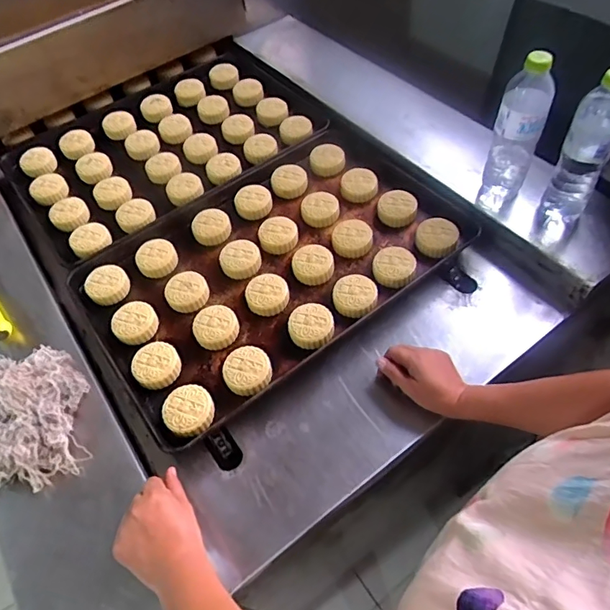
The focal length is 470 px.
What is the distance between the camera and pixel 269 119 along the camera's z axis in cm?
103.5

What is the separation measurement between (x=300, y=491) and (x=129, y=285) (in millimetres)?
440

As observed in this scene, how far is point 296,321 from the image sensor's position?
70.5 centimetres

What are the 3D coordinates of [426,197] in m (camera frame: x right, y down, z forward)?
(0.212, -0.188, 0.829)

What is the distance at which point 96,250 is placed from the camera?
0.842 m

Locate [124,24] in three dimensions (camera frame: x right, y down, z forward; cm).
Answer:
(-38.4, -59.6, 100.5)

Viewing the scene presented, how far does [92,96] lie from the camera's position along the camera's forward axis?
105.5 cm

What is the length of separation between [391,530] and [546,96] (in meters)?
1.115

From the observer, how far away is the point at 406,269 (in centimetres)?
74.5

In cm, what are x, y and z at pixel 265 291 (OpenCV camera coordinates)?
(-6.2, -2.1, 73.9)

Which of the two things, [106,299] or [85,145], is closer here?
[106,299]

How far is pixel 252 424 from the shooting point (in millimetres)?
668

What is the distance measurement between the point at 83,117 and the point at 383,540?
1314mm

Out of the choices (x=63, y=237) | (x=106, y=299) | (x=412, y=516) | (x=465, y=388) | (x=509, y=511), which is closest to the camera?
(x=509, y=511)

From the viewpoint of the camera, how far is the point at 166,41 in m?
1.079

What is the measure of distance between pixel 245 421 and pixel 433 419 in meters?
0.266

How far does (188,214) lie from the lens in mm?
872

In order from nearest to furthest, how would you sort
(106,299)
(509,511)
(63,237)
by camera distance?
(509,511), (106,299), (63,237)

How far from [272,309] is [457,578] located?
47.9cm

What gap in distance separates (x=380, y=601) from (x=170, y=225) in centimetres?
110.3

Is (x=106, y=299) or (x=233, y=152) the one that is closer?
(x=106, y=299)

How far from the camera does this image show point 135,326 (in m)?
0.726

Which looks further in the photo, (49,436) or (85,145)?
(85,145)
